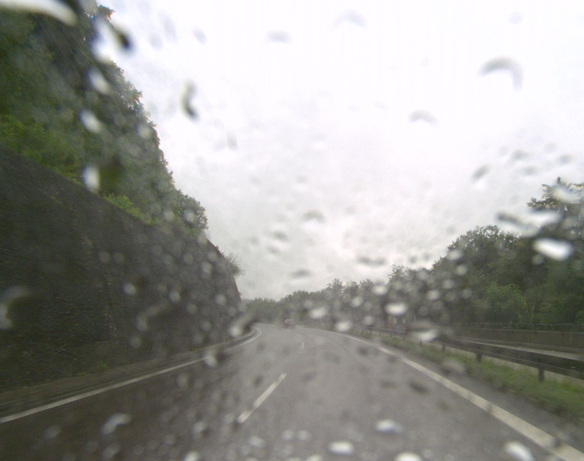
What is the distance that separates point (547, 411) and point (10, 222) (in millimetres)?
12833

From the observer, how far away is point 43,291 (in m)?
12.2

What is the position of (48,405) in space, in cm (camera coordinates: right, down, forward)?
(-460, 337, 867)

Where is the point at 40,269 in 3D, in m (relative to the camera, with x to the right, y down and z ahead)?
(-6.43, 1.16, 12.52)

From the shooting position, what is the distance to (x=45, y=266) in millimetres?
12928

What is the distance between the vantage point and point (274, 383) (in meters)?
10.1

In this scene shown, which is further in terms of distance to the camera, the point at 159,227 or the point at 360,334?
the point at 360,334

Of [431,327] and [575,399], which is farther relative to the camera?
[431,327]

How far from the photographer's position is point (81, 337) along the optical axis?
12.9m

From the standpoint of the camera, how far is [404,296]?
66.6 meters

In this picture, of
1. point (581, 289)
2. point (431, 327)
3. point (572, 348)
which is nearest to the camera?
point (572, 348)

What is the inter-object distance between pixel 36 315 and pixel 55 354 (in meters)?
1.08

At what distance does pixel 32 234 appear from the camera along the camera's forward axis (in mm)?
12951

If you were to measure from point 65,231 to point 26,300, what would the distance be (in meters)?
3.55

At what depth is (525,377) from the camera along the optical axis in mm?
8413

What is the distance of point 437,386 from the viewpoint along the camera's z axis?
9013 mm

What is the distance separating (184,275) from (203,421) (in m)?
19.5

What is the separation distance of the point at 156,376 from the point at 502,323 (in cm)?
2792

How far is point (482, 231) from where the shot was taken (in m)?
63.0

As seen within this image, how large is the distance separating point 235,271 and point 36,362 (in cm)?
5246

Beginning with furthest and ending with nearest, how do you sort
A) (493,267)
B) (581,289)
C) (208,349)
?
(493,267) > (581,289) > (208,349)

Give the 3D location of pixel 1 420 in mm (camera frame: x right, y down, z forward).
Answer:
(-4696, 3120, 7463)

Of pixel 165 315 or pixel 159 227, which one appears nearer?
pixel 165 315
